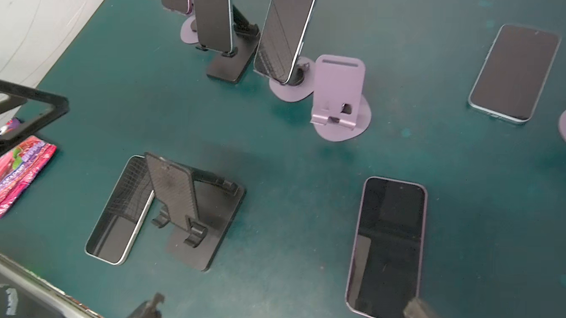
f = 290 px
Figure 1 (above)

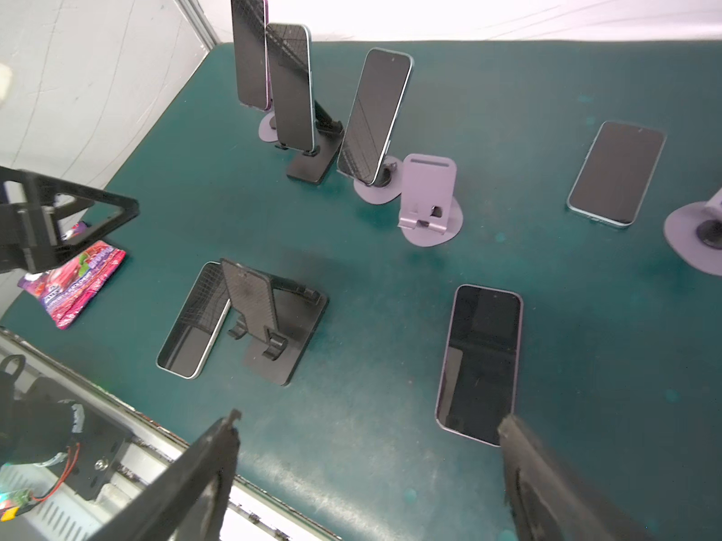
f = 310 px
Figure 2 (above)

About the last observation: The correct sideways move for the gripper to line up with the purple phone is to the right.
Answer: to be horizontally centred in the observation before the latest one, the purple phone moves left.
